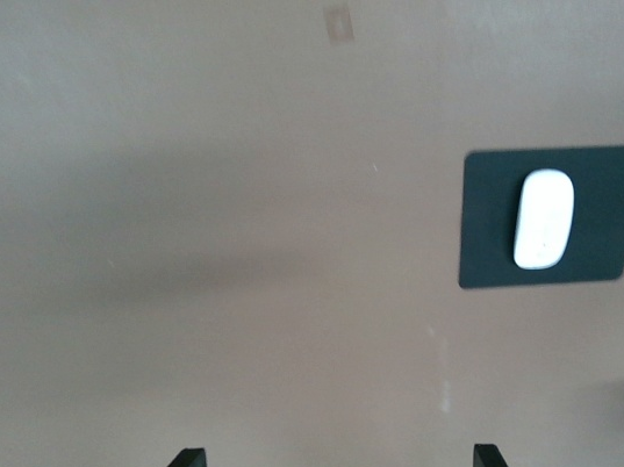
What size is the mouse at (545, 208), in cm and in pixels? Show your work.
Real size ≈ 11.4 cm
Edge pixels: (538, 268), (551, 169)
Size in pixels = √((551 - 538)² + (268 - 169)²) = 100 px
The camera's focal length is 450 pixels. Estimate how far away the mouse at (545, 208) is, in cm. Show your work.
Distance = focal length × real size / size in pixels = 450 × 11.4 / 100 = 51.3 cm
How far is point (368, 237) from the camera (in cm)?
50.7
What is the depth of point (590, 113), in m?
0.468
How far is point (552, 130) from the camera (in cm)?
47.3
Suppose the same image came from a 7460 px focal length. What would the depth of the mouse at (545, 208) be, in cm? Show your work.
Distance = focal length × real size / size in pixels = 7460 × 11.4 / 100 = 850.4 cm
